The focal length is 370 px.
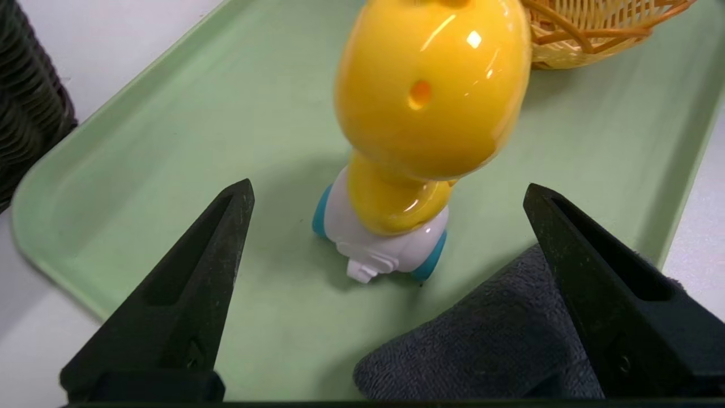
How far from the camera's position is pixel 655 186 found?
7.49 inches

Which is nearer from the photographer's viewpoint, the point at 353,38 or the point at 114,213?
the point at 353,38

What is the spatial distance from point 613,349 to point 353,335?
10.3cm

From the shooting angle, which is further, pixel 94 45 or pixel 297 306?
pixel 94 45

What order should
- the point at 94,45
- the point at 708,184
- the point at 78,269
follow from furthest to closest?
the point at 94,45
the point at 708,184
the point at 78,269

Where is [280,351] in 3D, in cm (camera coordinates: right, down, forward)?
(-3.5, 6.2, 15.6)

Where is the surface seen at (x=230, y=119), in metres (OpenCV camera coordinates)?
(-0.071, -0.047, 0.198)

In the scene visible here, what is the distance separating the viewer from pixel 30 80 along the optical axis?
0.14m

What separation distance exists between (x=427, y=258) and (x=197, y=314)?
0.09 metres

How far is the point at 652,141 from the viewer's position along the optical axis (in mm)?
200

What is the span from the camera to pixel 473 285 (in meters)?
0.17

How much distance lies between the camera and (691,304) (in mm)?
73

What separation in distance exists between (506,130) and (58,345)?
0.646 ft

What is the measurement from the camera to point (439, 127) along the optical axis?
79mm

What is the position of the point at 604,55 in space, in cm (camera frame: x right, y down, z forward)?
(11.5, -7.1, 17.0)

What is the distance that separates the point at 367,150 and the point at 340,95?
0.01 metres

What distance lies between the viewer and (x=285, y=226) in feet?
0.58

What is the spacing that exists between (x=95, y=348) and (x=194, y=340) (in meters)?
0.02

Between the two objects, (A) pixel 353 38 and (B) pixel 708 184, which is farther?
(B) pixel 708 184

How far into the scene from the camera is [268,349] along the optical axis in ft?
0.51

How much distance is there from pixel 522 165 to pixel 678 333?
0.14m

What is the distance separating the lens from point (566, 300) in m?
0.10

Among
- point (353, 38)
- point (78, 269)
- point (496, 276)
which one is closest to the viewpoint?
point (353, 38)
